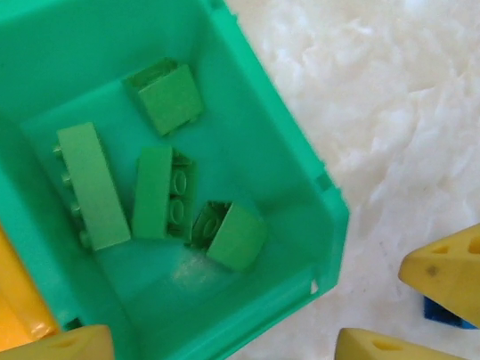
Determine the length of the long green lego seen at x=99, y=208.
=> approximately 62 mm
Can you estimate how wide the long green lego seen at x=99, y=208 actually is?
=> approximately 19 mm
